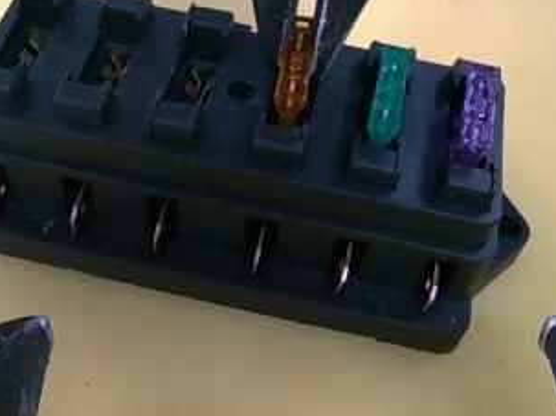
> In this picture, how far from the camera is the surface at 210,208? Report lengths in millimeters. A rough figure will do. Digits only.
117
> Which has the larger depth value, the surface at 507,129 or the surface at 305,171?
surface at 507,129
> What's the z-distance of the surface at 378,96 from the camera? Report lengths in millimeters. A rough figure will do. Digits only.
118
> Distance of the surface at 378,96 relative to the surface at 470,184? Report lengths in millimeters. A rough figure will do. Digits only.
20
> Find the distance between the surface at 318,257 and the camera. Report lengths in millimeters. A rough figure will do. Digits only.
121
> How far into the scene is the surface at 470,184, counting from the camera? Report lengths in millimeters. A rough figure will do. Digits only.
111
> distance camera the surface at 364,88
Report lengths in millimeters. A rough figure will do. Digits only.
124
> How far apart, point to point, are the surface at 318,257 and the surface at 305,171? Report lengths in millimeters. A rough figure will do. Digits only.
16
